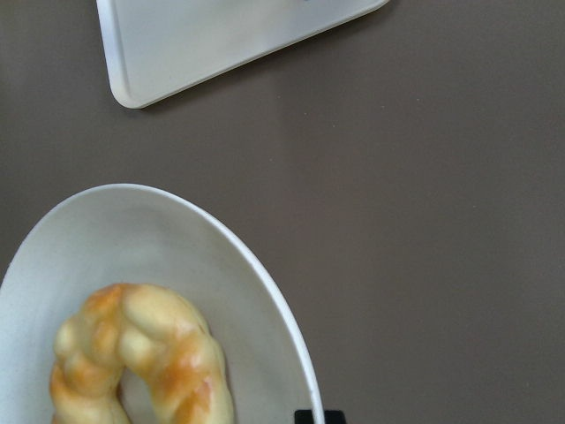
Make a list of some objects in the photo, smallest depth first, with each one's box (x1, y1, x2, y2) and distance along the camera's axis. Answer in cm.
braided bread ring: [49, 284, 233, 424]; 17.6 cm
white tray: [97, 0, 388, 108]; 41.3 cm

